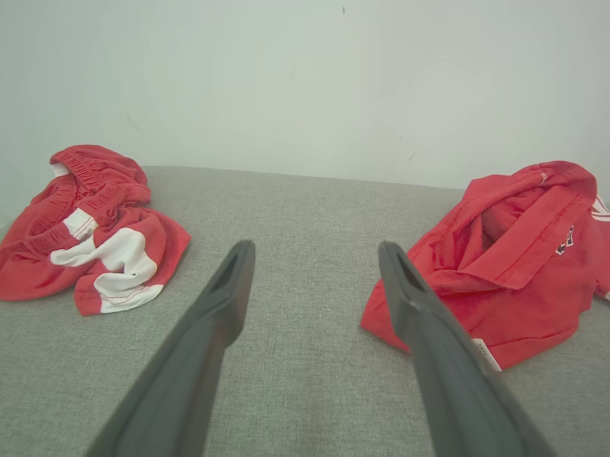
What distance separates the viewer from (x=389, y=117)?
2.089ft

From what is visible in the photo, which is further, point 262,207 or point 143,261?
point 262,207

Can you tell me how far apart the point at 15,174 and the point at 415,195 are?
853 mm

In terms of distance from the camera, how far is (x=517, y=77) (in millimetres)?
601

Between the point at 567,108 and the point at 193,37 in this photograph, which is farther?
the point at 567,108

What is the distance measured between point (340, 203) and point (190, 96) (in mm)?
415

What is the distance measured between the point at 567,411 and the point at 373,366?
130 mm

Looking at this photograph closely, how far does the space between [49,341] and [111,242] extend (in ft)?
0.262

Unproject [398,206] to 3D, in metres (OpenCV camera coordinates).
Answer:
(0.121, -0.028, 0.400)

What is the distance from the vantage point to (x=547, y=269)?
0.821ft

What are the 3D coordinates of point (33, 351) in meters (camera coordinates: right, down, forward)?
(-0.183, 0.083, 0.199)

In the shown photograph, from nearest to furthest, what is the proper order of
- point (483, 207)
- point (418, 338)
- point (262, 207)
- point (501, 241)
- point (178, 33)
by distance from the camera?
point (418, 338) → point (501, 241) → point (483, 207) → point (262, 207) → point (178, 33)

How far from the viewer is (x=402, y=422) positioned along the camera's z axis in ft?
0.589

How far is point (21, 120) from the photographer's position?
0.631 m

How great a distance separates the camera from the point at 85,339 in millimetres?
208

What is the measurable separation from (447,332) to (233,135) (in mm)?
645

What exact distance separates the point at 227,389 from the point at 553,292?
0.255 m

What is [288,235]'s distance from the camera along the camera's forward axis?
31.9 centimetres

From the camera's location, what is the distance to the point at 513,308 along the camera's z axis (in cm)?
22.5

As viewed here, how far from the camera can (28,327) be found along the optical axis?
8.39 inches

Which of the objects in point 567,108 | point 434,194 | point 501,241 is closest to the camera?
point 501,241

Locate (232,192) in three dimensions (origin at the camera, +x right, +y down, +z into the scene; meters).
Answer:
(-0.094, -0.048, 0.408)

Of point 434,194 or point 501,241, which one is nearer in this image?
point 501,241
